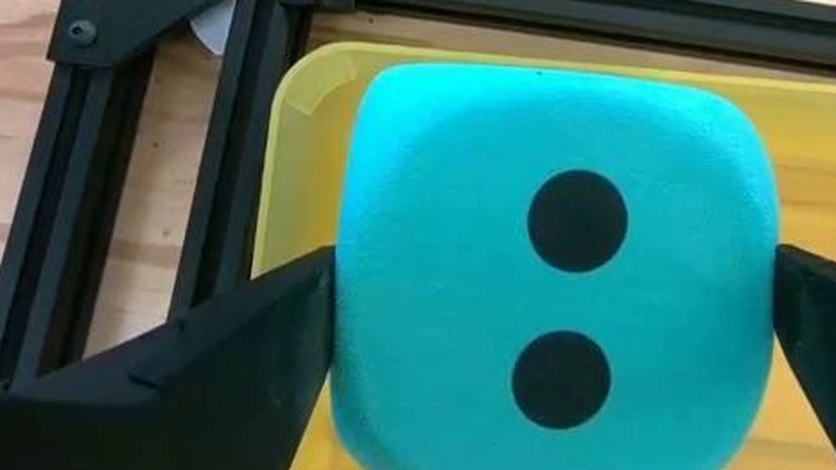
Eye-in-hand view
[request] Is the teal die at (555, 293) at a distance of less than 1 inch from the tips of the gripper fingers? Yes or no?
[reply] Yes
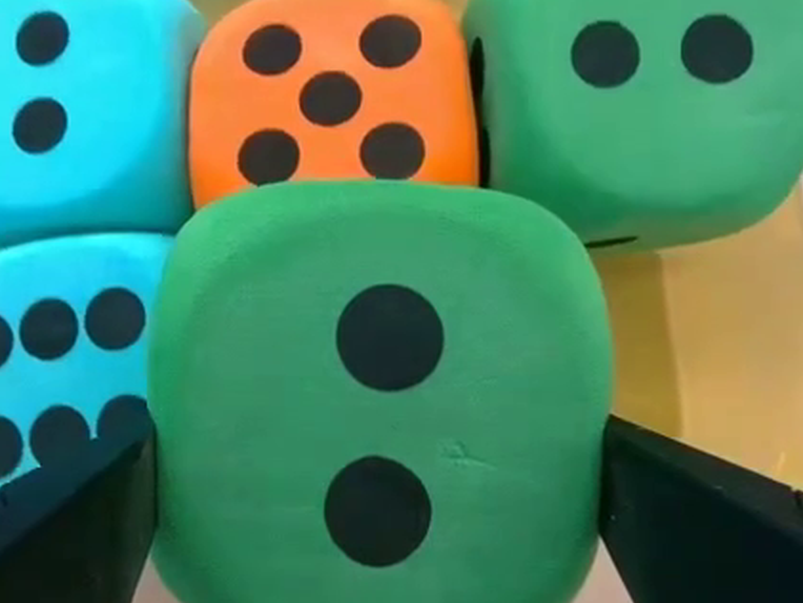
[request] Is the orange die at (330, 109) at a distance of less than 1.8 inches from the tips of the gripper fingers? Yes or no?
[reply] No
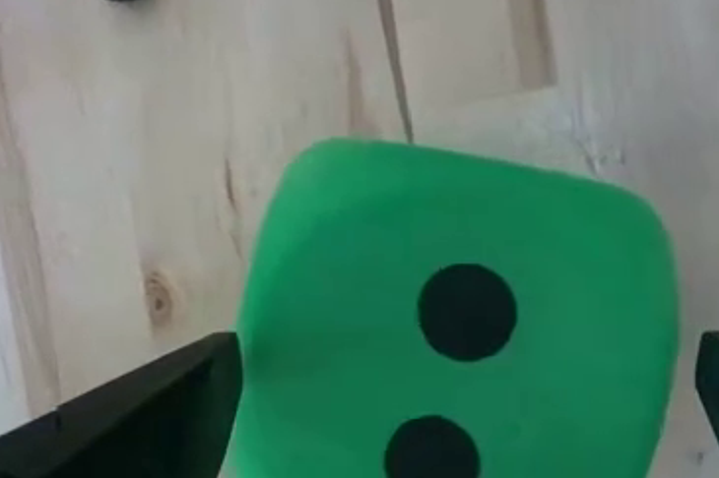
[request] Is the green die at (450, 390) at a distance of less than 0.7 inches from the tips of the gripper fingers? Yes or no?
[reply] Yes
